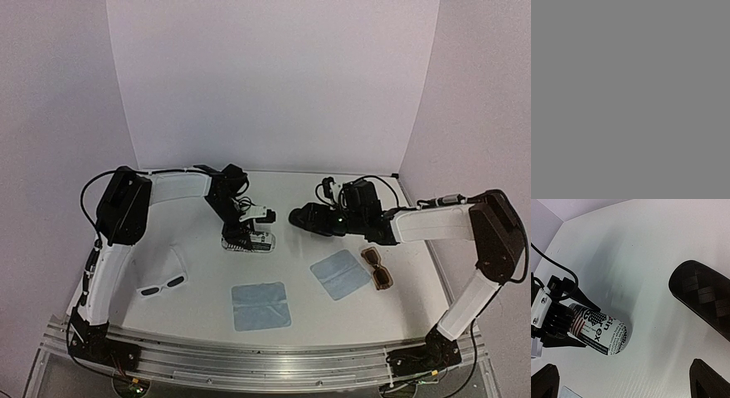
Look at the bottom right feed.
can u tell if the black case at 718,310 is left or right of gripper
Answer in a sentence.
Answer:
Compared with the jaws, the black case at 718,310 is off to the right.
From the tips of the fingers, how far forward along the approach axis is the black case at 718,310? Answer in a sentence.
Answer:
The remaining forward travel before the fingers are even with the black case at 718,310 is 2.8 inches.
